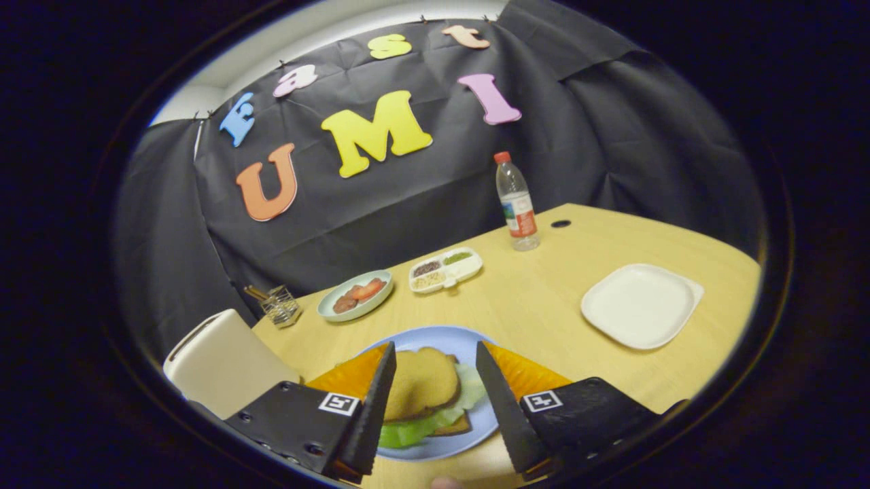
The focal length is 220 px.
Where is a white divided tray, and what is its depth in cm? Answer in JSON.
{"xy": [454, 272], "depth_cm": 44.7}
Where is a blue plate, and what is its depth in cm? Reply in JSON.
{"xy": [454, 340], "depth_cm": 22.9}
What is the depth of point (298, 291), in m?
0.739
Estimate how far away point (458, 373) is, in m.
0.162
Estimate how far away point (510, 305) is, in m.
0.293
